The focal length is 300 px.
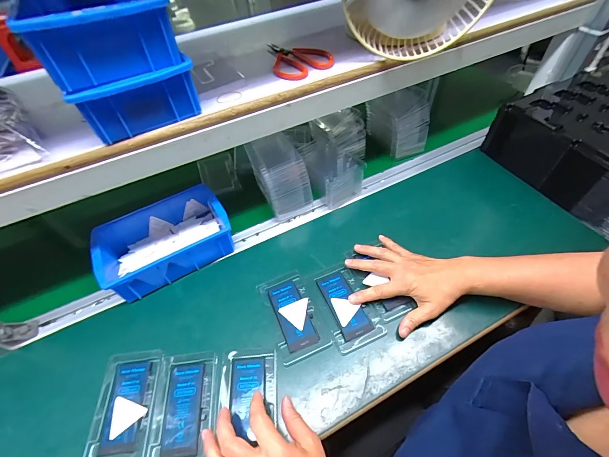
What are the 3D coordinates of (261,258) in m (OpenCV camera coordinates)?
(-0.072, 0.051, 0.515)

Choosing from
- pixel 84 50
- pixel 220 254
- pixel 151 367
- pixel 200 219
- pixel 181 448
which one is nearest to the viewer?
pixel 84 50

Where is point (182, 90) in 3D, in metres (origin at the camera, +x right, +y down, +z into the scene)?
(-0.141, -0.159, 0.351)

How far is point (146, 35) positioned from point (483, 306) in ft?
1.758

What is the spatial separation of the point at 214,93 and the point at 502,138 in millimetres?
544

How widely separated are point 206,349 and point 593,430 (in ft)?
1.296

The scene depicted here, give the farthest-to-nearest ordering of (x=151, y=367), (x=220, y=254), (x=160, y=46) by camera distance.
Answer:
1. (x=220, y=254)
2. (x=151, y=367)
3. (x=160, y=46)

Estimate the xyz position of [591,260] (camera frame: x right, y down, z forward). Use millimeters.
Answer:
(365, 41, 385)

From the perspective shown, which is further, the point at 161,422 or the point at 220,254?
the point at 220,254

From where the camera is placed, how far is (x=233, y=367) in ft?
1.327

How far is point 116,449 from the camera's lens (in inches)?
14.04

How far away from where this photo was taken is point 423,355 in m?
0.410

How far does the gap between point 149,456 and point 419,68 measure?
0.641m

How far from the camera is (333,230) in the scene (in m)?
0.540

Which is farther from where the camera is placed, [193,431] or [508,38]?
[508,38]

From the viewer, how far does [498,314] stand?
43.7 cm

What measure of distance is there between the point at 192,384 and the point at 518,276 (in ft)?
1.486

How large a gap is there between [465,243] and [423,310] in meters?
0.172

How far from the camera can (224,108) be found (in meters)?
0.394

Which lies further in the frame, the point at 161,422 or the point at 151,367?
the point at 151,367

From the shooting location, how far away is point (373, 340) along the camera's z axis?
42.1cm

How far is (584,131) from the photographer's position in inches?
20.87

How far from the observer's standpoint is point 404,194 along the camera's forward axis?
0.587 metres
